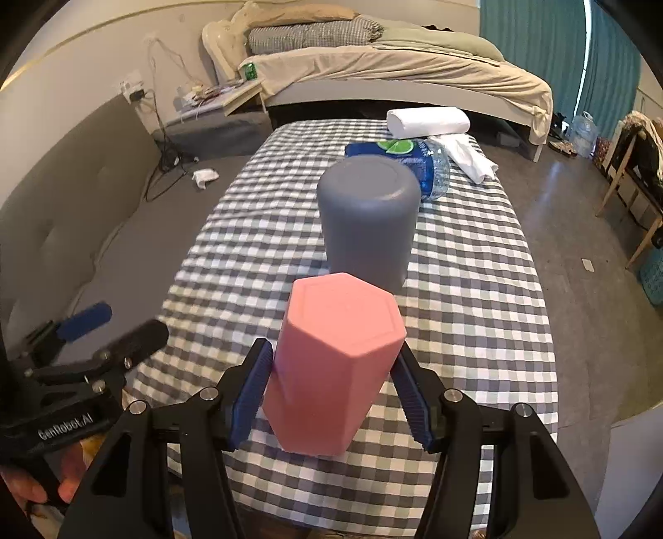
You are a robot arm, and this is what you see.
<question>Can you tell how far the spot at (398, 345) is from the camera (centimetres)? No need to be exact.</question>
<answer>About 9 centimetres</answer>
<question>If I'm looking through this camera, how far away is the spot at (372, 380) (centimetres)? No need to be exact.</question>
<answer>About 10 centimetres</answer>
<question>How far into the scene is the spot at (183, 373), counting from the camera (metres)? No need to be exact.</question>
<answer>About 0.19 metres</answer>
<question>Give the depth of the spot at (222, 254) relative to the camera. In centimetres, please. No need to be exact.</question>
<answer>About 26 centimetres</answer>
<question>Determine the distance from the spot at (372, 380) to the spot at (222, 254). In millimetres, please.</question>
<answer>About 223 millimetres</answer>
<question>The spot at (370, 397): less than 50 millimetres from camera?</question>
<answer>No</answer>
